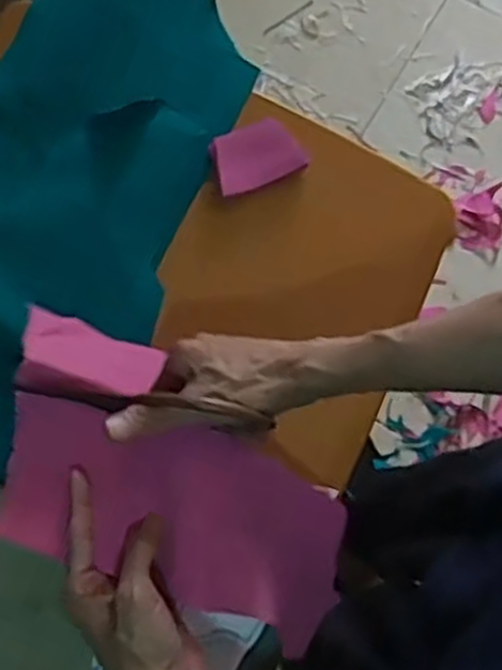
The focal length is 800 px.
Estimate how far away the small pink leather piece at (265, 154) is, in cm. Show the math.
Opposite edges: (212, 176), (299, 142)
True size: about 8.3 cm
Size in pixels = sqrt((299 - 212)^2 + (176 - 142)^2) = 93 px
Distance = focal length * true size / size in pixels = 800 * 8.3 / 93 = 71.4 cm
